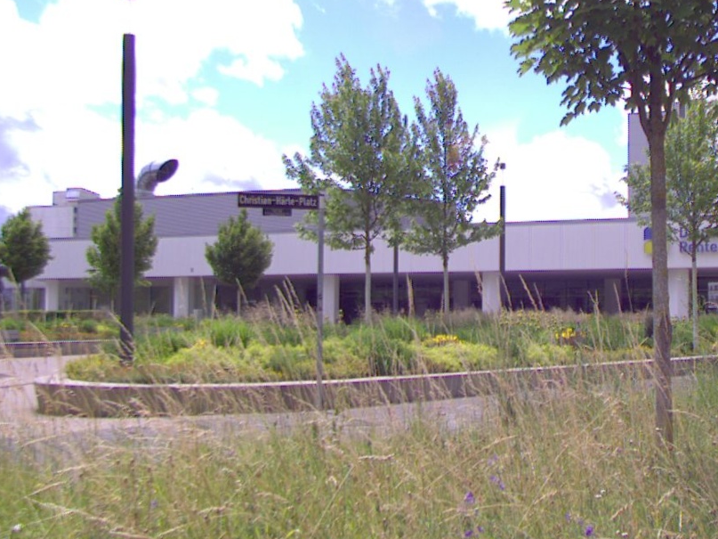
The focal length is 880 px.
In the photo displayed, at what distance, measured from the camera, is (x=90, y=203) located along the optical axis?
227 feet

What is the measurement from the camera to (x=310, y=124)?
72.5 ft

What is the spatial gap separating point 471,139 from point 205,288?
38.5 metres

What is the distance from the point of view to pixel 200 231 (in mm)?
53542

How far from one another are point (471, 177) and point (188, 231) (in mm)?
33578

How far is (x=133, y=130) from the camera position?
568 inches

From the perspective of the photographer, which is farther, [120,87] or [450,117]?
[450,117]

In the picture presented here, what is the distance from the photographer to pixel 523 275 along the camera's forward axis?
2083 inches

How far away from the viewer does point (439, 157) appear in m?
23.0

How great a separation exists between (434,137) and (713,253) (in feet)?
76.1

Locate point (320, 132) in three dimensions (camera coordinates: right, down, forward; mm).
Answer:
(-853, -3205, 22104)

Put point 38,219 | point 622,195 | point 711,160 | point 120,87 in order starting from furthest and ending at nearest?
1. point 38,219
2. point 622,195
3. point 711,160
4. point 120,87

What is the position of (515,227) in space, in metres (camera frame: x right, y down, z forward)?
(8.09, -2.09, 44.83)

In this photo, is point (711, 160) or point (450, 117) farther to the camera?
point (450, 117)

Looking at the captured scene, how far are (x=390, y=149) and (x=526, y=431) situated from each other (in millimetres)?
14133

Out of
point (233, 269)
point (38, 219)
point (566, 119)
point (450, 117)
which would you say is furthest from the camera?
point (233, 269)

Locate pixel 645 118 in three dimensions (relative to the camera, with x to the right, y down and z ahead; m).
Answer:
(1.91, -0.97, 5.71)

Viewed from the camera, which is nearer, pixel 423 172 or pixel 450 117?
pixel 423 172

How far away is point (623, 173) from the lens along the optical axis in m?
20.8

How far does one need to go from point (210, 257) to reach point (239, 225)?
1964 millimetres

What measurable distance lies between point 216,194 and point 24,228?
2545 centimetres

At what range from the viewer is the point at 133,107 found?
47.2 feet

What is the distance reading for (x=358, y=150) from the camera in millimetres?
20153
